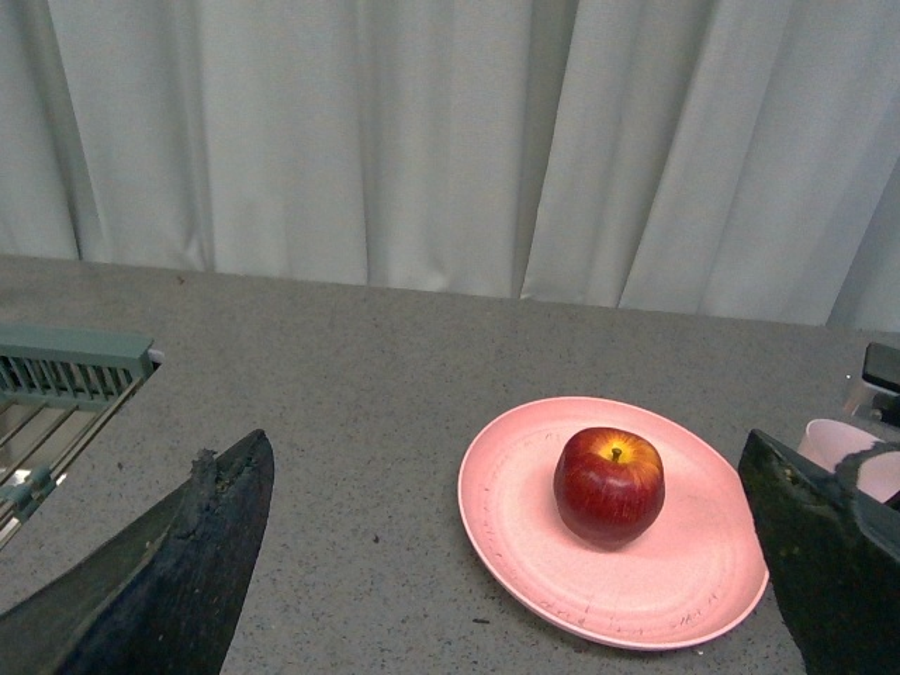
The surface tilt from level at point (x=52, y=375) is 89 degrees.
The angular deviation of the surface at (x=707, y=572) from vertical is 83 degrees.
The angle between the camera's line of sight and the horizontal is 32 degrees.
